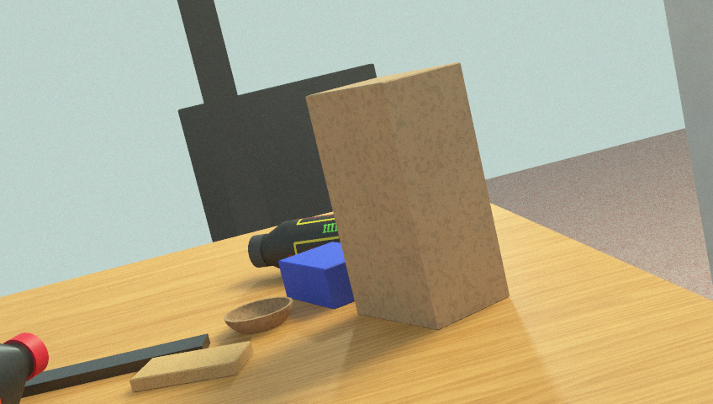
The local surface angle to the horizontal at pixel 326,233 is 59°.
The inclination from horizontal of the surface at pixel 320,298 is 90°.
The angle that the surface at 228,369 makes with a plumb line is 1°.
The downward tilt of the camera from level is 9°.
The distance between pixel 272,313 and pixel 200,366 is 8.4 cm.
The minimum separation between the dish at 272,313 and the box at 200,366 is 3.6 cm.
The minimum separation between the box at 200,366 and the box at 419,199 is 7.9 cm.
